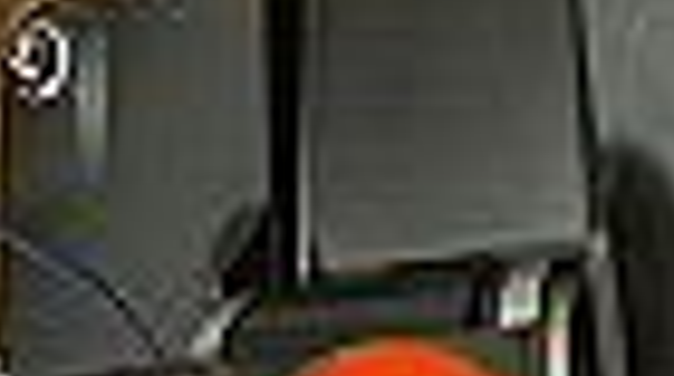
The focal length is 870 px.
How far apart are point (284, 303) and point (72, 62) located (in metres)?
0.293

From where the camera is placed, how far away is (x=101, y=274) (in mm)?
568

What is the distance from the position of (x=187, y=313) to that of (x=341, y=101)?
0.157m

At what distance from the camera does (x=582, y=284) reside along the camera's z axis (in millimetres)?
349

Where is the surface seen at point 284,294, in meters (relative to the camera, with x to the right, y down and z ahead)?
(-0.023, 0.049, 0.406)

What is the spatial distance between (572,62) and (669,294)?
0.485 feet

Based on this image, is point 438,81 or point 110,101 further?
point 110,101

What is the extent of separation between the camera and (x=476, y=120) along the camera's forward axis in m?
0.489

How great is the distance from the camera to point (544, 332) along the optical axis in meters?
0.322

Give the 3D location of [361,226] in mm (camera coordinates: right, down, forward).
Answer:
(15, 23, 513)

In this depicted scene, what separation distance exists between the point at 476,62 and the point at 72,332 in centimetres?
30.5

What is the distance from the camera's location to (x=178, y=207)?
545 mm

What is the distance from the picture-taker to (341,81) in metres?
0.547

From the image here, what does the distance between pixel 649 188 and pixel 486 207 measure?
10.3cm

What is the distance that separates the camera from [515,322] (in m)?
0.324

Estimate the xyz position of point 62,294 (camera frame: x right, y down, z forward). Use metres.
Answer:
(-0.174, 0.069, 0.584)

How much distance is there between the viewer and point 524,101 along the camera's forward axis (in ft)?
1.557

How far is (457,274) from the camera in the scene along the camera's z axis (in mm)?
363

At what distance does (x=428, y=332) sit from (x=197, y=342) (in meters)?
0.126

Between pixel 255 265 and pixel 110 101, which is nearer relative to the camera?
pixel 255 265
